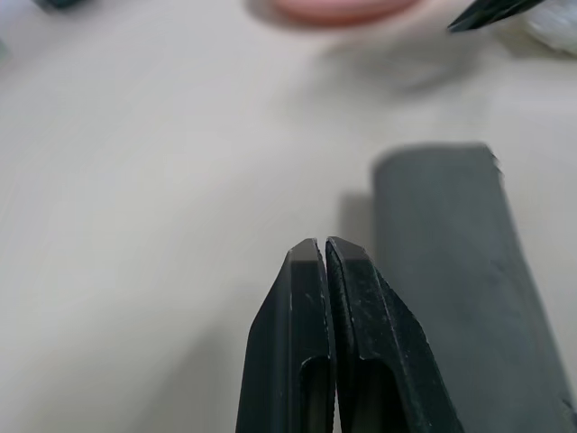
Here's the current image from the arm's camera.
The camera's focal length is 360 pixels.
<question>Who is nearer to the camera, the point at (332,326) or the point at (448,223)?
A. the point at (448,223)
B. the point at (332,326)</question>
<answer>B. the point at (332,326)</answer>
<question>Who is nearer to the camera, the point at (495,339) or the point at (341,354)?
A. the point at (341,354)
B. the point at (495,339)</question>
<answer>A. the point at (341,354)</answer>
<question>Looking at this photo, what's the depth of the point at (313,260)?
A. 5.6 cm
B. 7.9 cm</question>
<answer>B. 7.9 cm</answer>
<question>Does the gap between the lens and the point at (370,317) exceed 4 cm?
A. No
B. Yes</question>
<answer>B. Yes</answer>
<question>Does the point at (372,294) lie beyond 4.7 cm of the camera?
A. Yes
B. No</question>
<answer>A. Yes</answer>
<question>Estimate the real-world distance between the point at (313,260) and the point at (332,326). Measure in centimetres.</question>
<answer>1.8 cm</answer>
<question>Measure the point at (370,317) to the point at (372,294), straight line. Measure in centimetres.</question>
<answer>0.6 cm</answer>
